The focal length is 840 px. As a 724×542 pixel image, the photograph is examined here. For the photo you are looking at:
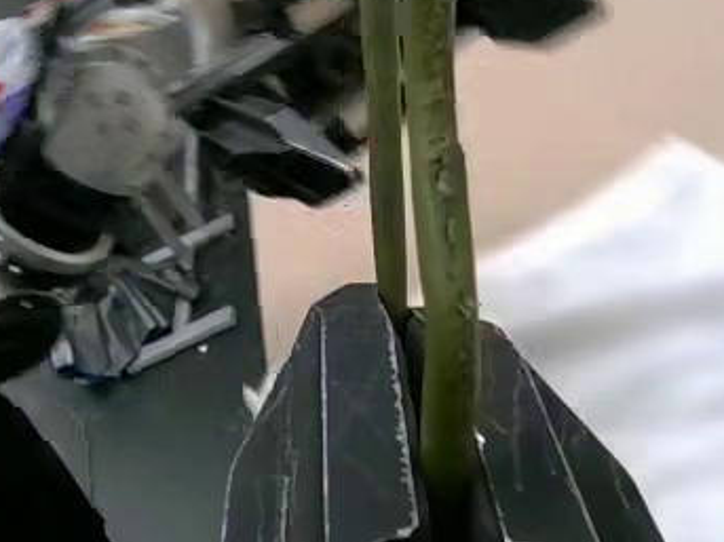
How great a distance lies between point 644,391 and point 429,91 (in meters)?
0.28

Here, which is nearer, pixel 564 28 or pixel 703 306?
pixel 564 28

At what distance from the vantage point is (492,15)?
248mm

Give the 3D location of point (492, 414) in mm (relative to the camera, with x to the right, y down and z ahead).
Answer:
(10, 11, 68)

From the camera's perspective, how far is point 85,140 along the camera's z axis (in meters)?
0.35

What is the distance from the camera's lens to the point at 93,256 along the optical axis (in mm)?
392

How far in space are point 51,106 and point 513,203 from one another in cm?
23.4

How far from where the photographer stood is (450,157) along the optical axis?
6.6 centimetres

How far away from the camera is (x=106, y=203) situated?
37.7 cm

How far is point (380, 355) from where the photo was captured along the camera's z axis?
7.2cm

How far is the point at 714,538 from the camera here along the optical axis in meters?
0.26

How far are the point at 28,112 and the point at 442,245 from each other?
13.09 inches

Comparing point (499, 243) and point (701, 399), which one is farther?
point (499, 243)

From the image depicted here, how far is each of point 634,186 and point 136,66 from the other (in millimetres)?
236

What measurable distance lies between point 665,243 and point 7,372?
12.28 inches

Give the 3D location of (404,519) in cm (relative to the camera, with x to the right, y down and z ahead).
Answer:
(0.3, 1.7, 5.9)

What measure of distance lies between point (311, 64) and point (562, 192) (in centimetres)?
21.6

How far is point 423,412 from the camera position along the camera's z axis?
2.69 inches

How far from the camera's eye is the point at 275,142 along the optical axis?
0.771 ft

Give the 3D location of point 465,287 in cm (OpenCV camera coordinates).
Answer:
(0.8, 0.1, 6.8)

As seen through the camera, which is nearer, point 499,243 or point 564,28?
point 564,28
